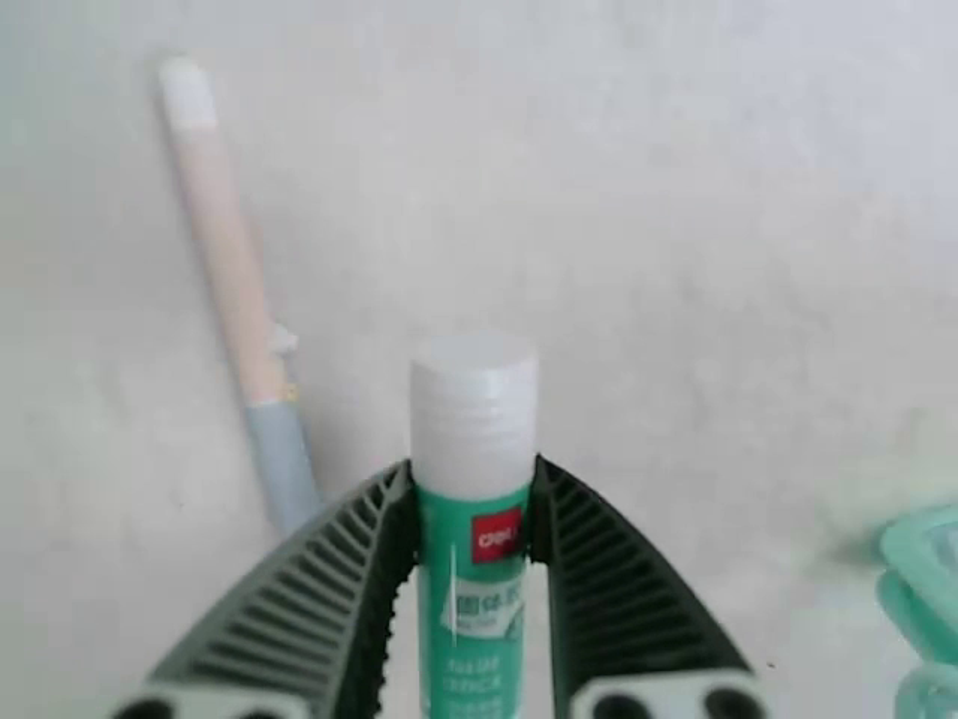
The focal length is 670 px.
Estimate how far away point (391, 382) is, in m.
0.20
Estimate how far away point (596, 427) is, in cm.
20.7
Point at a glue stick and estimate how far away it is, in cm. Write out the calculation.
Location: (473, 381)
Endpoints: (422, 526), (523, 526)
Span in pixels = 523 − 422 = 101 px
Physical span ≈ 1.8 cm
Distance from the camera = focal length × physical span ÷ span in pixels = 670 × 1.8 ÷ 101 = 11.9 cm
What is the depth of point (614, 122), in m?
0.19
